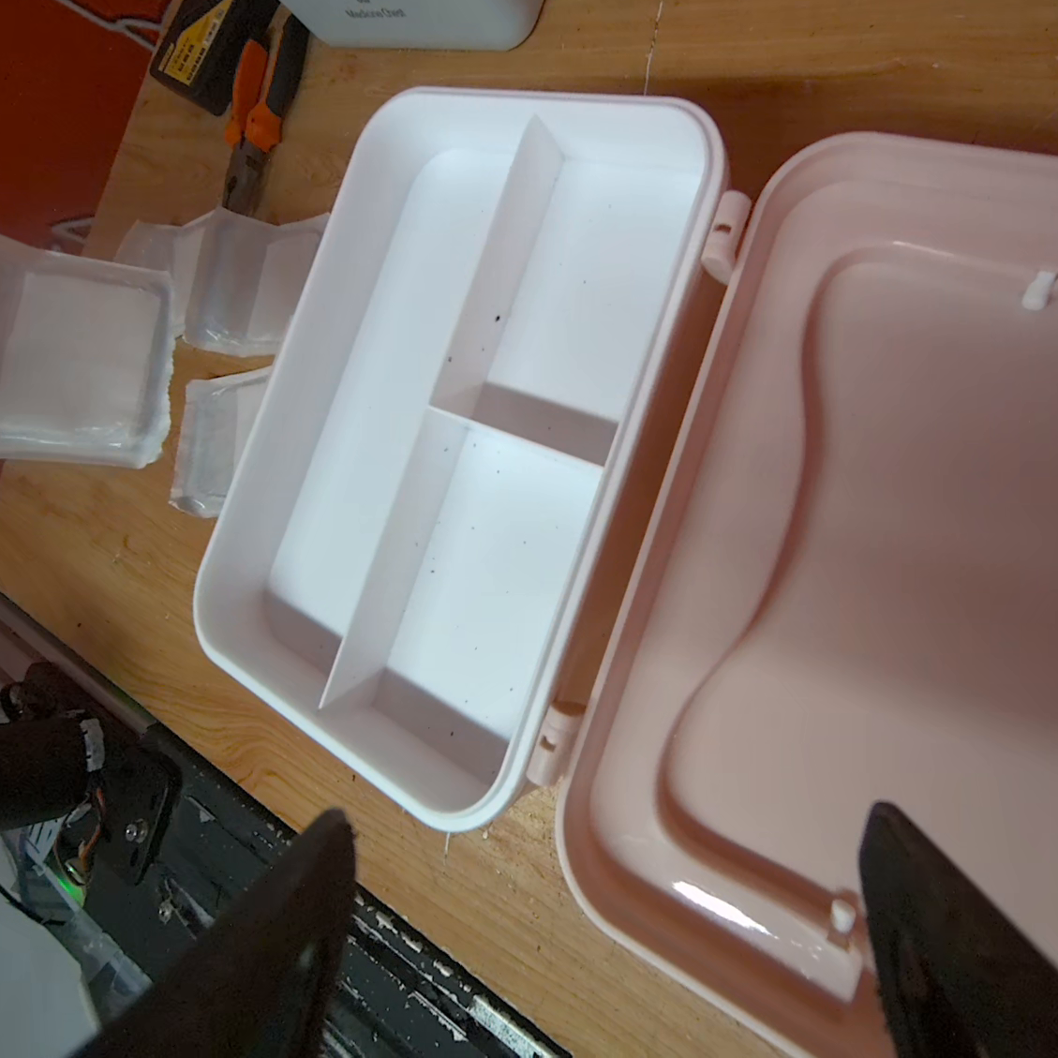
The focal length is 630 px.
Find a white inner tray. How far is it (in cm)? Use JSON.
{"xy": [420, 501], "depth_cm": 22.9}
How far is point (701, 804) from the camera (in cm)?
18.4
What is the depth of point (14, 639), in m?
0.517
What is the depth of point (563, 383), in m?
0.224
